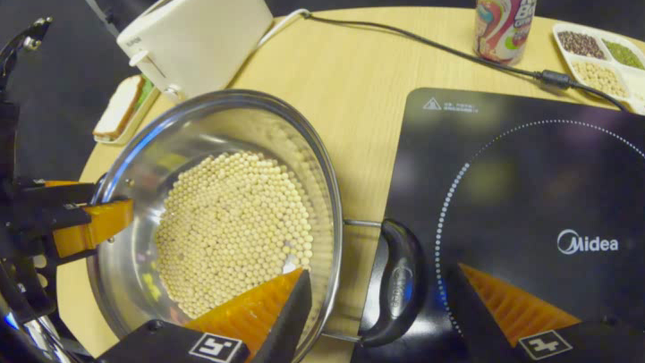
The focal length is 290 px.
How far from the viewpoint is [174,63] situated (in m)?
0.298

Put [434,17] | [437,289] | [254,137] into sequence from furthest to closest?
[434,17]
[254,137]
[437,289]

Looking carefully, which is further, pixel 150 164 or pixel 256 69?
pixel 256 69

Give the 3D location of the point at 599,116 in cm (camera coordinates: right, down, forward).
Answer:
(22.1, -5.6, 14.7)

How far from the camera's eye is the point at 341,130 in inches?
11.01

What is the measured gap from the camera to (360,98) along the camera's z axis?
0.293 m

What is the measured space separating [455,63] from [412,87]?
0.067 metres

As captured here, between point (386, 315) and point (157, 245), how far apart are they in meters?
0.239

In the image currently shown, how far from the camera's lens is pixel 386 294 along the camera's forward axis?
0.146 metres

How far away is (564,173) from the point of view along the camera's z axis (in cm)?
14.2

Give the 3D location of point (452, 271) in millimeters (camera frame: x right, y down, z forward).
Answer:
(66, 56, 136)

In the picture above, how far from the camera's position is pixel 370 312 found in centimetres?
15.1

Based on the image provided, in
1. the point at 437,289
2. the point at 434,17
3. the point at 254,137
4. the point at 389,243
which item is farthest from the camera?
the point at 434,17

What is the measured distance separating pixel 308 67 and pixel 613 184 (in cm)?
35.9

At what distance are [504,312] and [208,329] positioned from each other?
0.110m

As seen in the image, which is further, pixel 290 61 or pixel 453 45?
pixel 290 61

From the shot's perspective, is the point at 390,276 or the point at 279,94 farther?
the point at 279,94

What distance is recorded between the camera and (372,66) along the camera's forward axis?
31.3 centimetres

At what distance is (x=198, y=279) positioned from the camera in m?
0.234

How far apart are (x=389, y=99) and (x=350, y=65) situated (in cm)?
8.7

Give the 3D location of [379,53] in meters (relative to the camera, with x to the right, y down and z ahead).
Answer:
(0.066, -0.181, 0.323)

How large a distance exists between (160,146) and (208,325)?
22.6 cm

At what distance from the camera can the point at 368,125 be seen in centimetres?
27.3
